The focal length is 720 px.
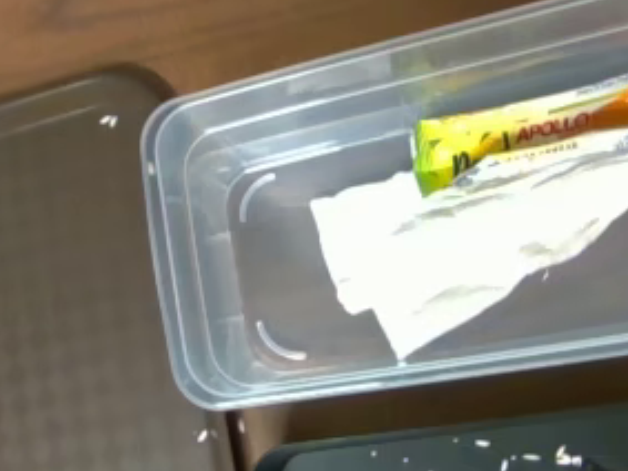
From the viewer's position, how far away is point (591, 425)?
0.36 m

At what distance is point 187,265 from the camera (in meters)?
0.31

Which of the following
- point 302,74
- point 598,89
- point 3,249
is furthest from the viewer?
point 3,249

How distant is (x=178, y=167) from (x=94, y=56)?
0.498ft

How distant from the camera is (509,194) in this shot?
357 millimetres

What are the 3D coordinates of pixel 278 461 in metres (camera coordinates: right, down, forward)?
(-0.019, 0.117, 0.373)

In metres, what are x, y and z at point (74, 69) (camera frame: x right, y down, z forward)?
(-0.147, -0.101, 0.425)

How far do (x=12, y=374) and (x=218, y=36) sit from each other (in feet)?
0.76

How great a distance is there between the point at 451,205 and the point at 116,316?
0.622 ft

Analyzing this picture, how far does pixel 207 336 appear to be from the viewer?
11.89 inches

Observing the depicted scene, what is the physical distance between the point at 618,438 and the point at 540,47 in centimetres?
18.2

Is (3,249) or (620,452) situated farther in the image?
(3,249)

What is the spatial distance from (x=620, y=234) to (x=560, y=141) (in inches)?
2.19

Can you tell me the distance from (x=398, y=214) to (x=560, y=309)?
0.09 metres

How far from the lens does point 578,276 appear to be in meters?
0.37

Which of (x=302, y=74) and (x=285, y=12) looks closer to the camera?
(x=302, y=74)

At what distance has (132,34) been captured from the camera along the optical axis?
0.42 m

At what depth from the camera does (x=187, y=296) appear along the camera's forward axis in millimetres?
300

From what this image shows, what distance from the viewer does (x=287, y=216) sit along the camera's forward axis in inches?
15.34

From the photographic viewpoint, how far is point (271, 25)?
41.4 centimetres

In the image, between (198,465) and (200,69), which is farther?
(200,69)

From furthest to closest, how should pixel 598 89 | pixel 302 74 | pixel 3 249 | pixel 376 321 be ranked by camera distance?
pixel 3 249, pixel 376 321, pixel 598 89, pixel 302 74

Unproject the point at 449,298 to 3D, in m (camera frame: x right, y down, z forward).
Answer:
(0.062, 0.030, 0.356)
